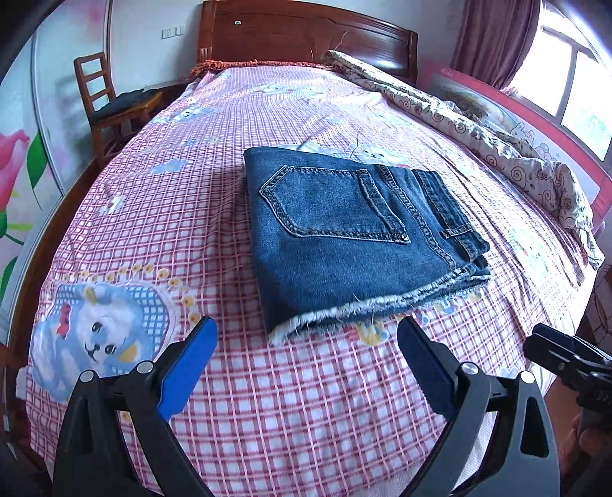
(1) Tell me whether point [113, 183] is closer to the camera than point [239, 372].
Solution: no
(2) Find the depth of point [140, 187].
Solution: 26 centimetres
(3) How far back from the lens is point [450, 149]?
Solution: 56 centimetres
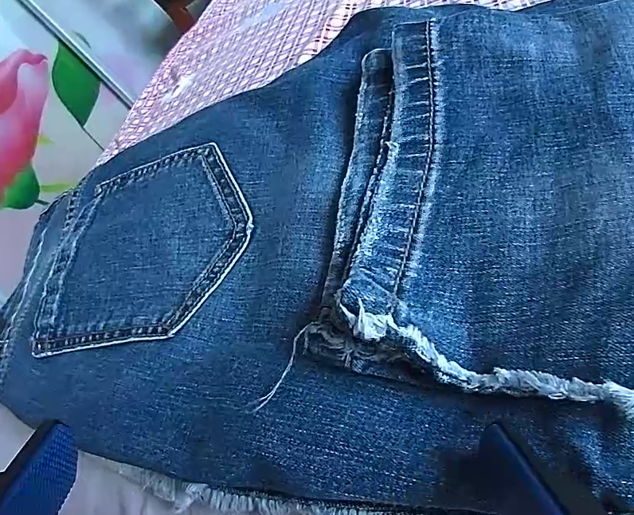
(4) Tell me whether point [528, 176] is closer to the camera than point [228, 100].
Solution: yes
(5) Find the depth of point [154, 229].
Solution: 24 centimetres
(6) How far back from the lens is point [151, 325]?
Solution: 21 centimetres
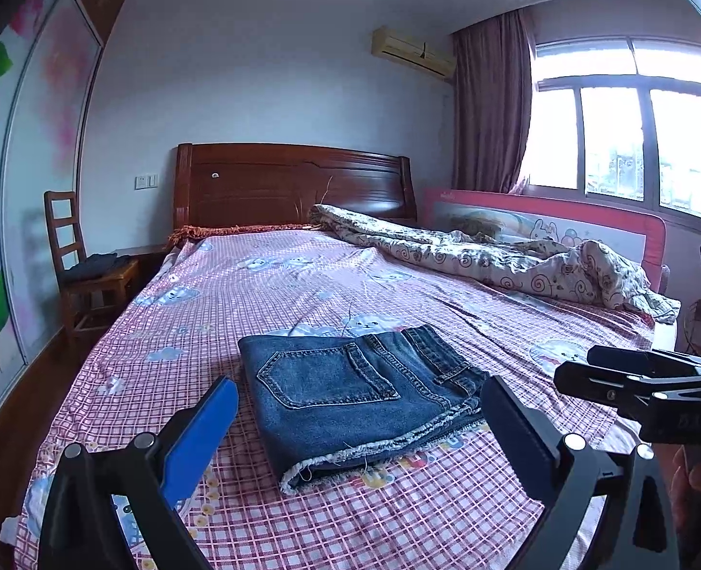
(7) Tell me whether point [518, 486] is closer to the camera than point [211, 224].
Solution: yes
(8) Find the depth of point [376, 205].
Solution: 222 centimetres
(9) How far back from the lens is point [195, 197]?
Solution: 161 centimetres
